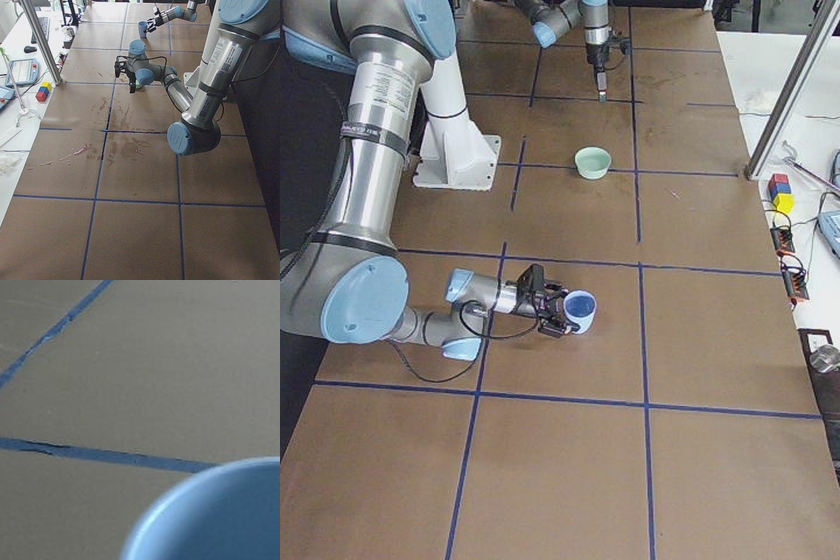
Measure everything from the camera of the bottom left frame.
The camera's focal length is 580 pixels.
- How far is the spot at pixel column 174, row 457 from me, looking through this camera? Answer in mm.
- 335 mm
- For the log: distance between the spot at pixel column 168, row 400 and the spot at pixel column 44, row 457? Answer in mm.
- 91 mm
- The spot at pixel column 275, row 334 and the spot at pixel column 164, row 436: which one is nearer to the camera?
- The spot at pixel column 164, row 436
- Distance between the spot at pixel column 164, row 436 and the spot at pixel column 174, row 457 please
Answer in mm.
- 23 mm
- How far do you reckon the spot at pixel column 275, row 334 is from the spot at pixel column 29, row 458? Answer in mm.
- 238 mm
